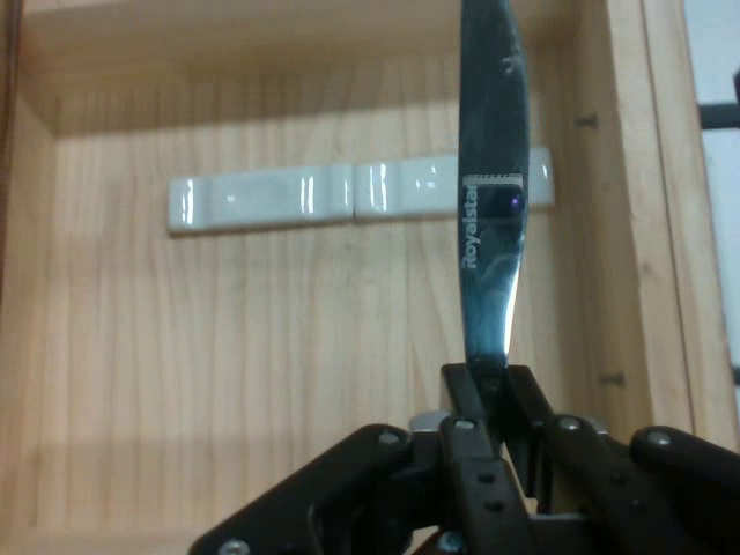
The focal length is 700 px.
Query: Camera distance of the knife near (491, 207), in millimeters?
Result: 174
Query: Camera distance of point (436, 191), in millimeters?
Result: 398
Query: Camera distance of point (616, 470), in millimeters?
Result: 114
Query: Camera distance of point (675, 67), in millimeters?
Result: 307
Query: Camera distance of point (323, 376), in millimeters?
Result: 398
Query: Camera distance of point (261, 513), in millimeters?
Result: 107
